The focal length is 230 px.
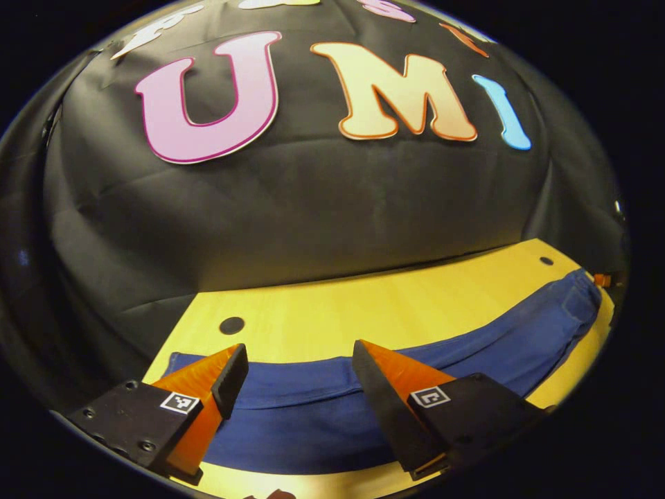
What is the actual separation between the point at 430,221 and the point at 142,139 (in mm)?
627

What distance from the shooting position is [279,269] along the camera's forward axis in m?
0.462

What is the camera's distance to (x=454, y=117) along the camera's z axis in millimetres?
340

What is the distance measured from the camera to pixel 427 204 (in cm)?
42.8

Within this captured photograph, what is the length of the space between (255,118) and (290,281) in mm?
386

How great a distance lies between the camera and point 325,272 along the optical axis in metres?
0.484

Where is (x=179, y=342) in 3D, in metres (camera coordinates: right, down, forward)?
(-0.291, 0.210, 0.319)

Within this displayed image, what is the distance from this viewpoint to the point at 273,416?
196 millimetres

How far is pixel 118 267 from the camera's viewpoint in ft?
1.190

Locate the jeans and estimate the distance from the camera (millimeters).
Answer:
(469, 356), 260 millimeters

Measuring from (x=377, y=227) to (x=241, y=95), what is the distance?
1.249 ft

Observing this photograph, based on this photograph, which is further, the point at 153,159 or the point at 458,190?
the point at 458,190

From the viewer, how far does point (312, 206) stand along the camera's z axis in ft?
1.300

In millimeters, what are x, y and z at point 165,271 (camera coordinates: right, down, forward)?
(-393, 58, 413)

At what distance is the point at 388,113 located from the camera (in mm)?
325

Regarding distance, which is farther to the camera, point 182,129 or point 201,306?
point 201,306

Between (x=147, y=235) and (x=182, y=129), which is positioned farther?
(x=147, y=235)

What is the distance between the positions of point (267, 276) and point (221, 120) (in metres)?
0.373
